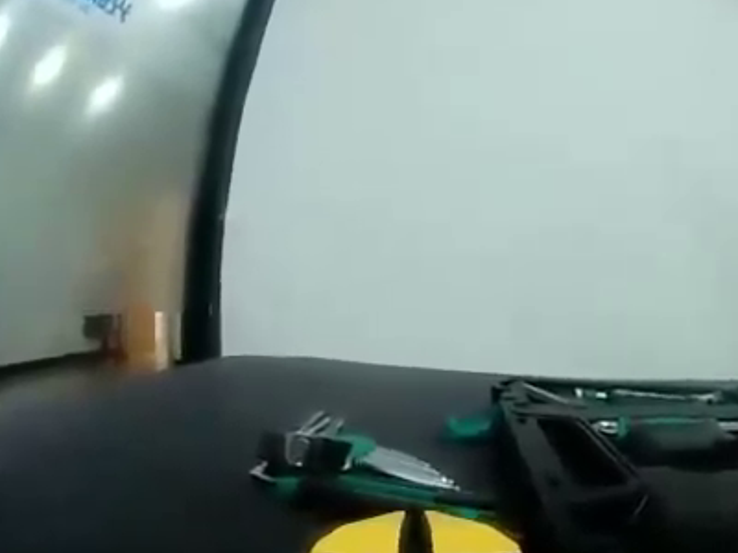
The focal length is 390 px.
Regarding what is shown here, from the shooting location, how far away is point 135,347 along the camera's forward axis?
1.807 ft

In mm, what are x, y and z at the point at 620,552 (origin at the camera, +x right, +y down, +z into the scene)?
(75, 82, 78)

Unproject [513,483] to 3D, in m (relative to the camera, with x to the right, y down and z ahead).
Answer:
(0.066, 0.095, 0.154)

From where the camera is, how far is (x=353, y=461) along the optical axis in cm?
21.5

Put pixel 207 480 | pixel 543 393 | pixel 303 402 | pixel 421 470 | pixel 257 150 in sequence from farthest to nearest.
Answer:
pixel 257 150
pixel 303 402
pixel 543 393
pixel 421 470
pixel 207 480

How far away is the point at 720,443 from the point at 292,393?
39.7 cm

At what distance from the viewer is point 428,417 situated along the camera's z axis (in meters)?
0.34

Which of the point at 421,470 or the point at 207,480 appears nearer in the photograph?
the point at 207,480

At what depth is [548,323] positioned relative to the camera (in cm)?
57.5

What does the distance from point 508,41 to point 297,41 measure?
41.9 centimetres

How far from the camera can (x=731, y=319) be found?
486 mm

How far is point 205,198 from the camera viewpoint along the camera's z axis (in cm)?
69.0

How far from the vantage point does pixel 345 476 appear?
0.18 metres

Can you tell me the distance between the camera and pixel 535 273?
0.58 m

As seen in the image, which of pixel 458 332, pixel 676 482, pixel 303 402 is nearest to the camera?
pixel 676 482

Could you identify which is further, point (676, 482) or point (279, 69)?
point (279, 69)

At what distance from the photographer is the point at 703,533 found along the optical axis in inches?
2.88

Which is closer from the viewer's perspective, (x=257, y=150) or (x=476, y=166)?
(x=476, y=166)

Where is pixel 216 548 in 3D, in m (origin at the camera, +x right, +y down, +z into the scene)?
(-0.068, 0.106, 0.123)

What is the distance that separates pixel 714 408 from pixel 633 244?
1.300 ft

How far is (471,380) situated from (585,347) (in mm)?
218

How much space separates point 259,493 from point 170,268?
0.57 meters

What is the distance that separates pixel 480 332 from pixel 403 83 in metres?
0.47
